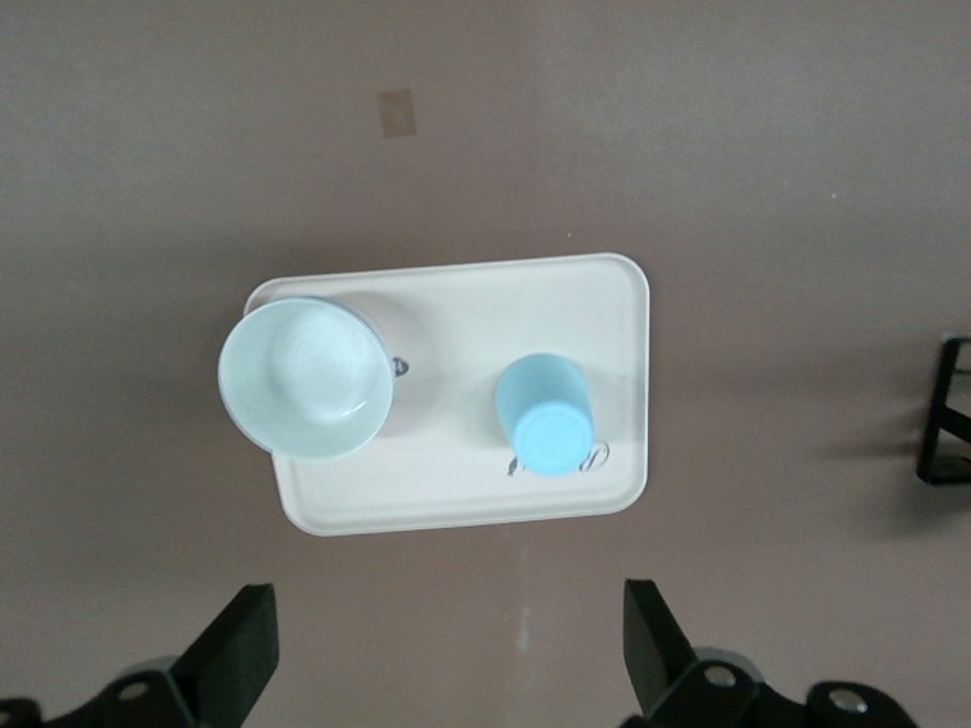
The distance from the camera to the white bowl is 45 cm.
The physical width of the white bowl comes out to 12 cm.
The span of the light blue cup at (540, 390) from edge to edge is 6 cm.
